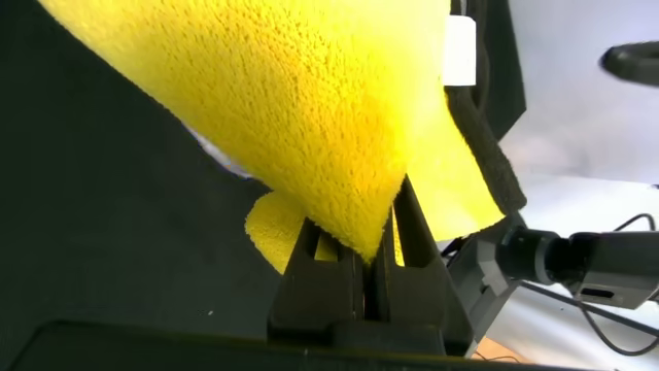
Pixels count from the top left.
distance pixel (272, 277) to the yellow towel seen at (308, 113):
28 centimetres.
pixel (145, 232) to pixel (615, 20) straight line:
64 centimetres.
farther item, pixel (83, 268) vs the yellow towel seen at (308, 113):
Pixel (83, 268).
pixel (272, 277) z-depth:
34 centimetres.
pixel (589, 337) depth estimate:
89 centimetres.
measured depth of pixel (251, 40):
8 centimetres.
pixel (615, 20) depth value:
46 centimetres.
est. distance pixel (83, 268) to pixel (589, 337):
115 centimetres.
